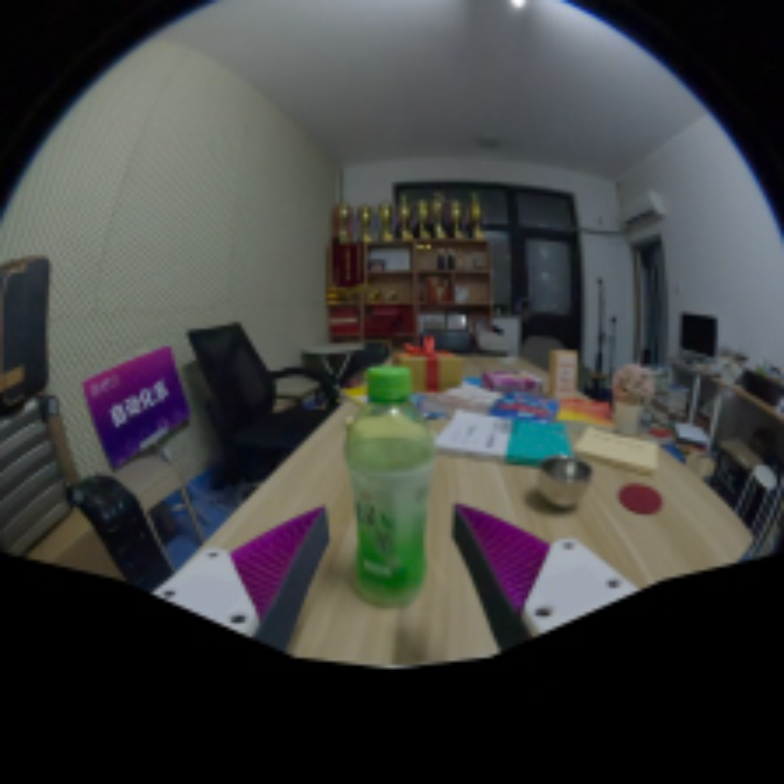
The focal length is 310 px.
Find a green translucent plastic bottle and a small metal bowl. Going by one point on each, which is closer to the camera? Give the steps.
Green translucent plastic bottle: at (390, 449), depth ≈ 18.4 cm
Small metal bowl: at (561, 481), depth ≈ 33.2 cm
Comparison: 18.4 < 33.2
Closer to the camera: green translucent plastic bottle
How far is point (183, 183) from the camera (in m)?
1.04
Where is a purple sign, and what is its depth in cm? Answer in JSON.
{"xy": [134, 421], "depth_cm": 96.2}
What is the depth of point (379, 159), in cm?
284.7
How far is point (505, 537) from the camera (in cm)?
10.9
